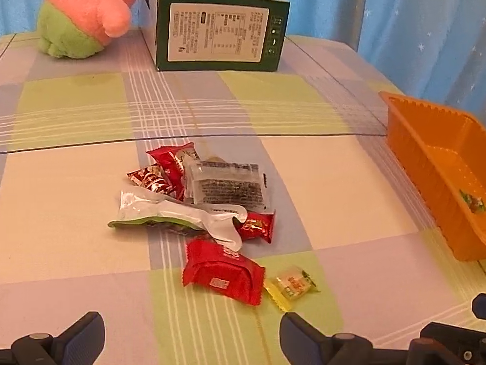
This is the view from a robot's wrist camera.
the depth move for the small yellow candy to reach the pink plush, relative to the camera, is farther
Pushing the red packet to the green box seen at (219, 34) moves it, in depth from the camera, farther
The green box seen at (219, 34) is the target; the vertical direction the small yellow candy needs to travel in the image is up.
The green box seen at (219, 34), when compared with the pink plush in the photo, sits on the right.
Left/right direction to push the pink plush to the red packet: right.
